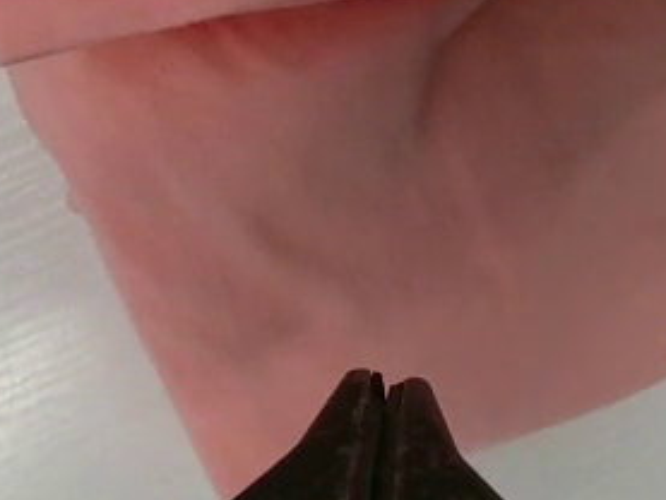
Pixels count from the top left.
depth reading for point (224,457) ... 217 mm.
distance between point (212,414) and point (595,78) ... 111 mm.
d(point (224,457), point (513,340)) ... 72 mm.
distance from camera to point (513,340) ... 219 mm.
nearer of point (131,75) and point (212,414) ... Point (131,75).
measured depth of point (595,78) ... 195 mm.
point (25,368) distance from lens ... 213 mm.
